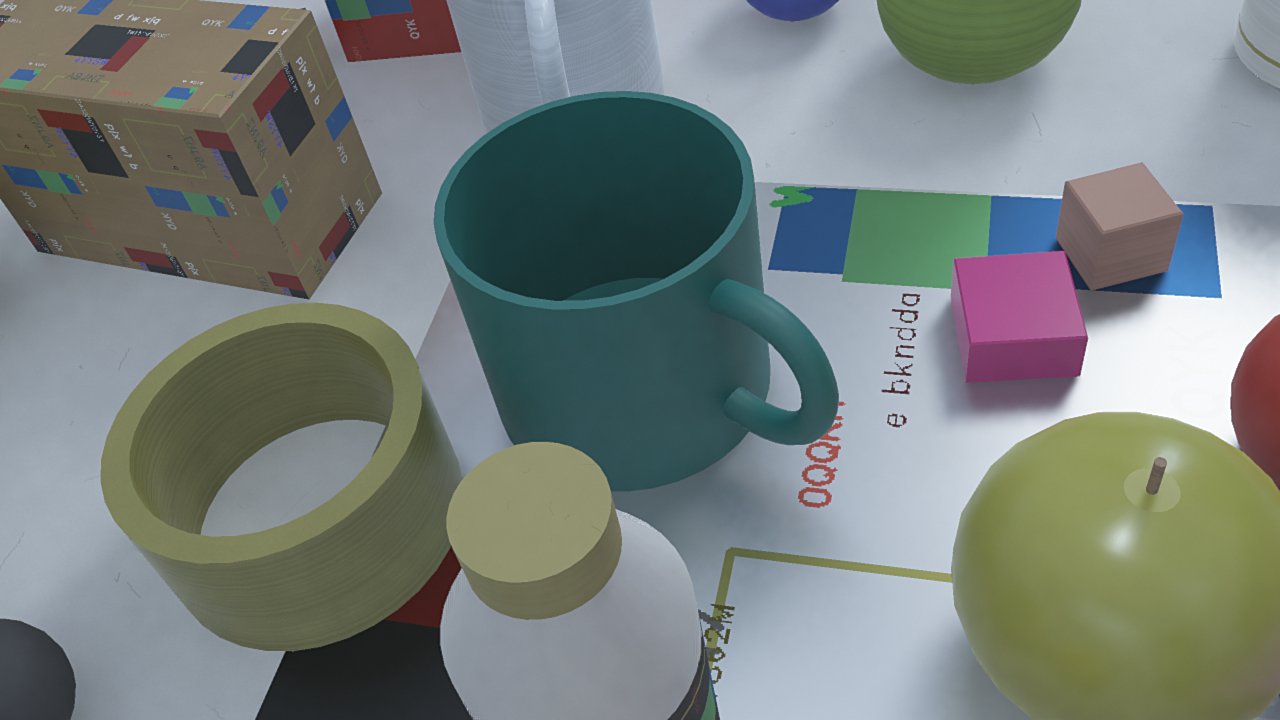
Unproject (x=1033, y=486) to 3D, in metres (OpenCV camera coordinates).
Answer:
(0.088, 0.028, 0.272)

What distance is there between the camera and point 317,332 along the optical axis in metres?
0.369

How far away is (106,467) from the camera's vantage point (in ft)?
1.113

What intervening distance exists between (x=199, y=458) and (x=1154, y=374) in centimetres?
29.6

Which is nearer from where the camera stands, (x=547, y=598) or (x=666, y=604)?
(x=547, y=598)

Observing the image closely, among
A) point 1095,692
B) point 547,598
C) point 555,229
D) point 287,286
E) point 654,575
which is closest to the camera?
point 547,598

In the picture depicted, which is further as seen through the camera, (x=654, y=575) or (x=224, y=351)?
(x=224, y=351)

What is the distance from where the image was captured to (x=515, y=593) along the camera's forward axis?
21.0cm

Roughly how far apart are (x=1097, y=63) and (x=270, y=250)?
320mm

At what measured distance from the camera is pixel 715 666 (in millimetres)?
327

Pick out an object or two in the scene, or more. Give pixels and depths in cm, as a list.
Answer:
- mug (610, 234): 40.6 cm

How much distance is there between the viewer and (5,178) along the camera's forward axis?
1.475ft

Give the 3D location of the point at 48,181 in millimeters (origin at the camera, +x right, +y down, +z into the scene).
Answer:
(-215, -65, 441)

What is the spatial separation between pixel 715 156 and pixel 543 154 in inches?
2.16

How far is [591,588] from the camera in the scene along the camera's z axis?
216 millimetres

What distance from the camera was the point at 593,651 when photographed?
223 mm

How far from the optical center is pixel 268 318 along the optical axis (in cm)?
37.0

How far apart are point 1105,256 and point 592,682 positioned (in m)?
0.241
